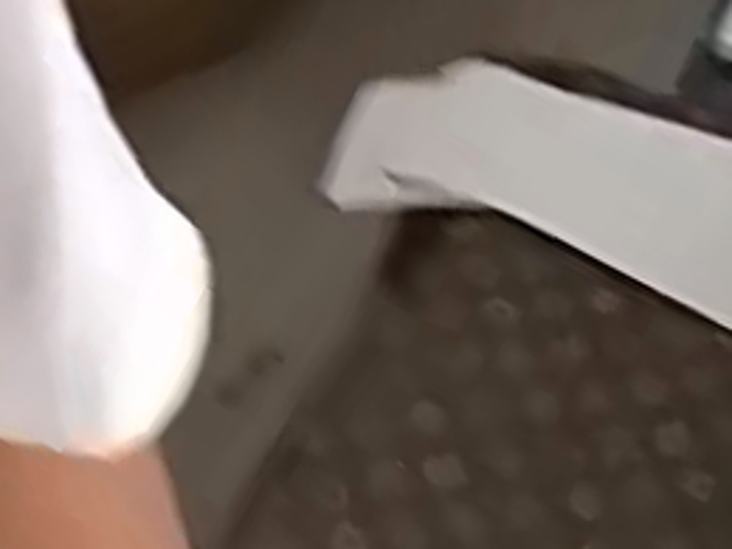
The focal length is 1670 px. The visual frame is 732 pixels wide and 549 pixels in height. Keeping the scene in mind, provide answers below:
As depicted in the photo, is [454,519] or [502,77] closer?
[454,519]

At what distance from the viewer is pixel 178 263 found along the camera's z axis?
1.273ft

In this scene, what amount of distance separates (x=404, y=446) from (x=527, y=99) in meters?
0.279

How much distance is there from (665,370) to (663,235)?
93 millimetres

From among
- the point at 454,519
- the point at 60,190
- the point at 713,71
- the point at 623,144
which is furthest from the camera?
the point at 713,71

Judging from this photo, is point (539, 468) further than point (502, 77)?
No

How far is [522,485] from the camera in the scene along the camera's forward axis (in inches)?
33.39

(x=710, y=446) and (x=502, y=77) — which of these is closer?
(x=710, y=446)

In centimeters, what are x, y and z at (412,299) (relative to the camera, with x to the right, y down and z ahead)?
(2.6, 1.4, 94.9)

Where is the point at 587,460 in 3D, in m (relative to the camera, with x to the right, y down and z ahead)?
(0.114, 0.096, 0.861)

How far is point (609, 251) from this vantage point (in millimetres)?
964

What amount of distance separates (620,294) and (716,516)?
0.153m

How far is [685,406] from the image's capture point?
2.950ft

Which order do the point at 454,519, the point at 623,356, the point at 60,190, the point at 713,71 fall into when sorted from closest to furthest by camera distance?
the point at 60,190
the point at 454,519
the point at 623,356
the point at 713,71

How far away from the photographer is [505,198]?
97.7cm

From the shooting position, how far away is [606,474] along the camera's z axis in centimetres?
85.4

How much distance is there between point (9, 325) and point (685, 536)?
533mm

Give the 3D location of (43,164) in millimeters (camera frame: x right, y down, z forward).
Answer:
(-67, -23, 349)

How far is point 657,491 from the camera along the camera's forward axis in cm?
85.7

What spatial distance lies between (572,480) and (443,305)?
14.2 centimetres

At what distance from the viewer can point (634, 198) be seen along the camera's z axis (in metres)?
0.993

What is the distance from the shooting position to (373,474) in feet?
2.782

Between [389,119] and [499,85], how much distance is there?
7.7 cm
